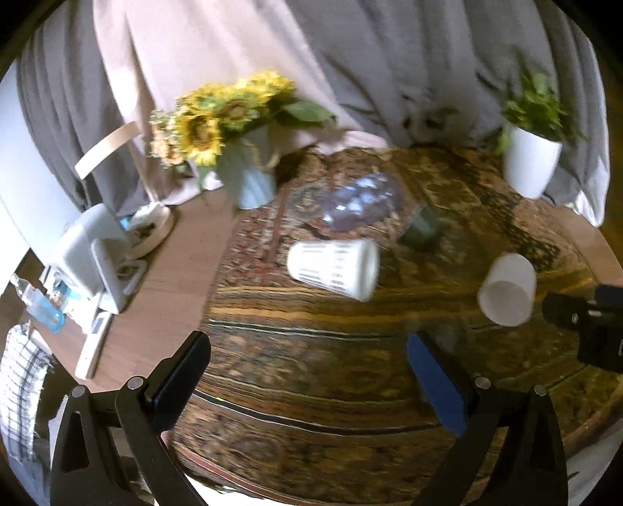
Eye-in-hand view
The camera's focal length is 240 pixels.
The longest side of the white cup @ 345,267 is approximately 11.3 cm.
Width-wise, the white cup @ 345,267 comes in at 5.7 cm.
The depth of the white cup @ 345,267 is 24.8 cm.
